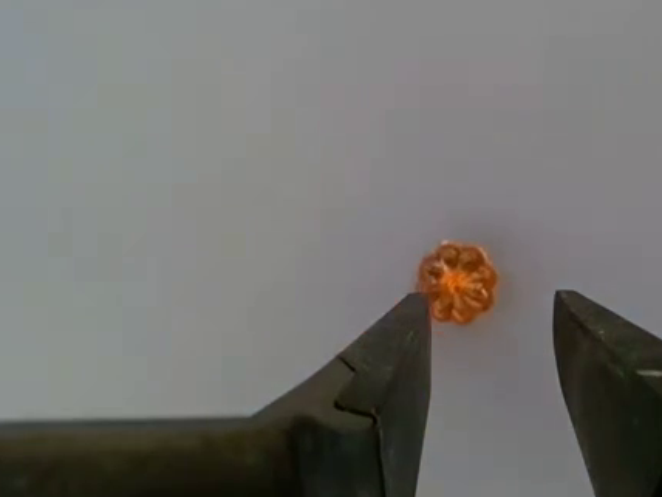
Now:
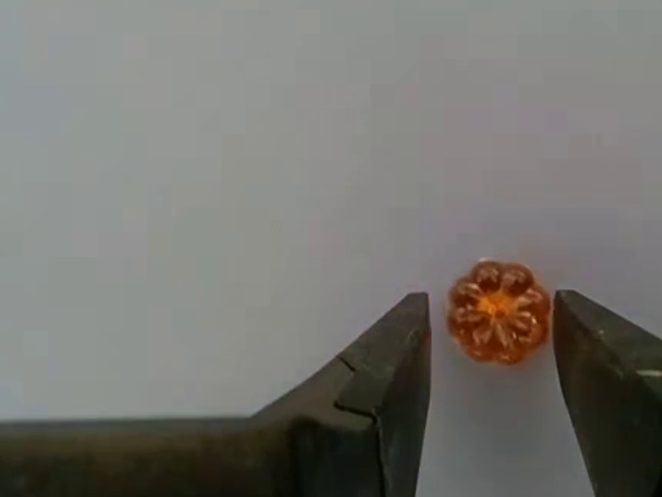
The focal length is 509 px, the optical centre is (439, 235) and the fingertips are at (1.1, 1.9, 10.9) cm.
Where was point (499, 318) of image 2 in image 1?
[456, 289]
